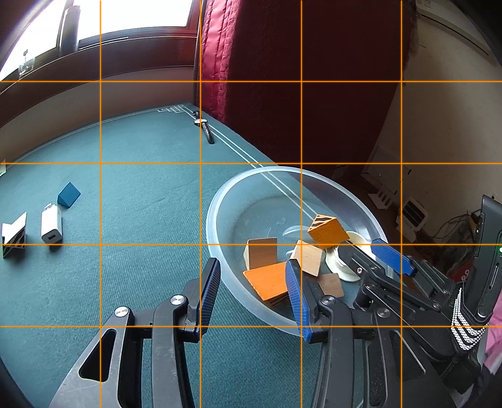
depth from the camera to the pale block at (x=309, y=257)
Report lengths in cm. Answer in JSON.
{"result_cm": 18.7}
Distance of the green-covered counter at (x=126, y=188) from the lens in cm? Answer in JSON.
{"result_cm": 22.7}
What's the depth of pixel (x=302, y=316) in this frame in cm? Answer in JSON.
{"result_cm": 7.5}
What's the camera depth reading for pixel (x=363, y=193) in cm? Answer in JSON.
{"result_cm": 167.2}
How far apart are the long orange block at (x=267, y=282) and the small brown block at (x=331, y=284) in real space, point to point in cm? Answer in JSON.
{"result_cm": 7.7}
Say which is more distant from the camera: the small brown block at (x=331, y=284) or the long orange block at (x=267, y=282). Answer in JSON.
{"result": "small brown block"}
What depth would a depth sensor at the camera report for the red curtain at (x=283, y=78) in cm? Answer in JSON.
{"result_cm": 42.4}
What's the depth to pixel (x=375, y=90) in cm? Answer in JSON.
{"result_cm": 83.2}
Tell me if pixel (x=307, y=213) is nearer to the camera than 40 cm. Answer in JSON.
{"result": true}
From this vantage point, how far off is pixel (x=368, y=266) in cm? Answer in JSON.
{"result_cm": 12.5}
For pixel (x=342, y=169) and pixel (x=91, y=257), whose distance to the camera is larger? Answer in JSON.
{"result": "pixel (x=342, y=169)"}
